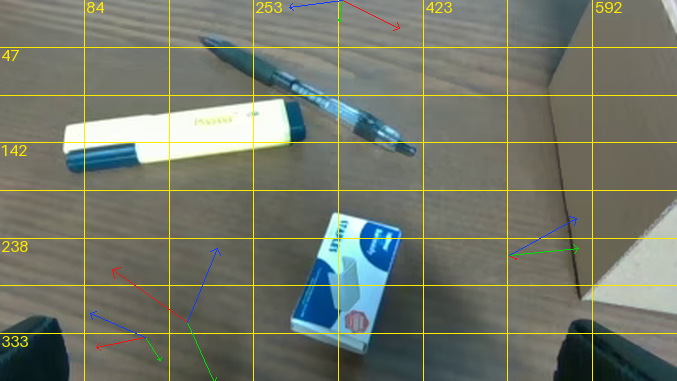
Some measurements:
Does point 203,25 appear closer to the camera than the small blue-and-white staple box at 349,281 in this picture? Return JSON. {"result": false}
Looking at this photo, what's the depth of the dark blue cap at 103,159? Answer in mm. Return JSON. {"result_mm": 250}
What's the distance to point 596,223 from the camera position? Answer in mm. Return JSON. {"result_mm": 229}
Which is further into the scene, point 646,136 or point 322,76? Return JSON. {"result": "point 322,76"}
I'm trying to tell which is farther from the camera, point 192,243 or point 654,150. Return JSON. {"result": "point 192,243"}
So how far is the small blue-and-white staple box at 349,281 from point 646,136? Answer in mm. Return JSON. {"result_mm": 121}
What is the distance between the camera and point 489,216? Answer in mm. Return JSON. {"result_mm": 258}
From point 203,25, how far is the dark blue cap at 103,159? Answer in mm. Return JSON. {"result_mm": 120}
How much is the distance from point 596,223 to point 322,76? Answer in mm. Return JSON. {"result_mm": 160}
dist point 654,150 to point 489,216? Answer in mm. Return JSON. {"result_mm": 82}
